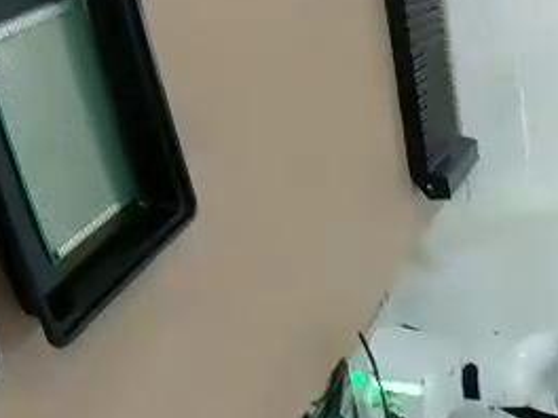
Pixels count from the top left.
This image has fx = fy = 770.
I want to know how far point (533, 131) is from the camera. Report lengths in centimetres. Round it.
200
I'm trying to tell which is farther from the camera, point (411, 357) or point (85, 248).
point (411, 357)
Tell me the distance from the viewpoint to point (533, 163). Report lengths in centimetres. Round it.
203
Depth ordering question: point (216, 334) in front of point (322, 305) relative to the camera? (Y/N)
Y
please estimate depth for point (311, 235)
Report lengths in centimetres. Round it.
66
